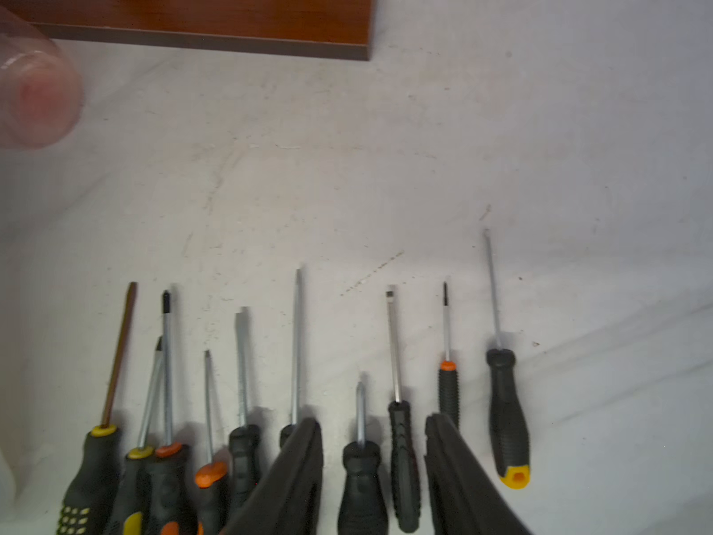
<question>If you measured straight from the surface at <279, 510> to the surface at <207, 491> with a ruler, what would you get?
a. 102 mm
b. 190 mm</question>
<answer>b</answer>
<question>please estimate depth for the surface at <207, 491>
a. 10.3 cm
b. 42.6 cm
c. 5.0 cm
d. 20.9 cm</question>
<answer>d</answer>
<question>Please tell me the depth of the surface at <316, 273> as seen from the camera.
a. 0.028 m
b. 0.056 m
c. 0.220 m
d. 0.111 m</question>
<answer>c</answer>
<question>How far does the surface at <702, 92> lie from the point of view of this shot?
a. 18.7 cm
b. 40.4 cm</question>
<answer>a</answer>
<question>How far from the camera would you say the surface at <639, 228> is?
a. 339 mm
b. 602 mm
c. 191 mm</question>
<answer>c</answer>
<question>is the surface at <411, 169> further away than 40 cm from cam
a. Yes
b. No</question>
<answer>b</answer>
